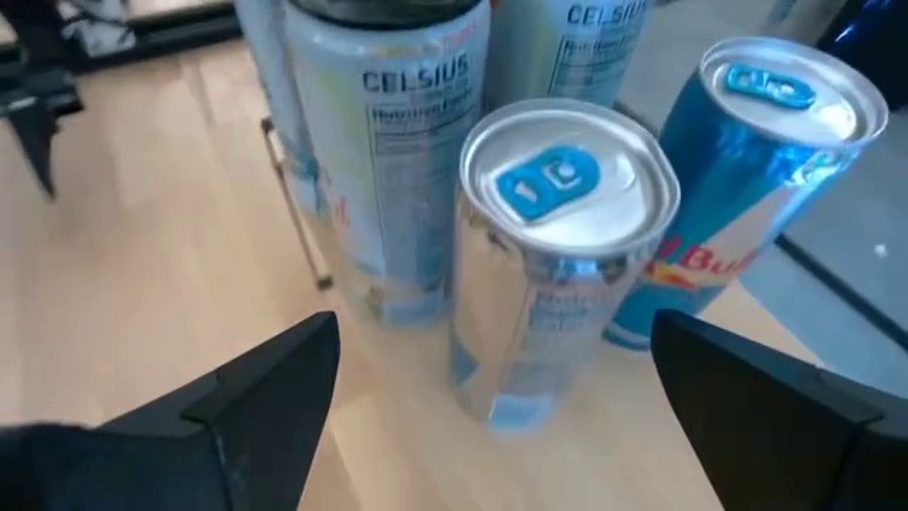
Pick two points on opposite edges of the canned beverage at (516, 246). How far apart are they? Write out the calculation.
Actual size ≈ 5.0 cm
Edge pixels: (458, 211), (616, 307)
Size in the image = √((616 − 458)² + (307 − 211)²) = 185 px
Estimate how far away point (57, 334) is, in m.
0.37
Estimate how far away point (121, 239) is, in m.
0.43
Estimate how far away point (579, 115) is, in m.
0.12
